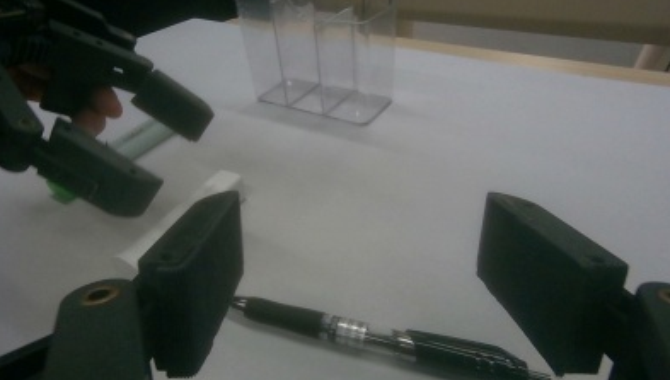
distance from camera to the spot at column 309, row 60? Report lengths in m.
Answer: 0.308 meters
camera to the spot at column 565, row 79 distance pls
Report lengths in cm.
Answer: 36.9 centimeters
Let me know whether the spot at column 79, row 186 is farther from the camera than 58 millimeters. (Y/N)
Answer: Y
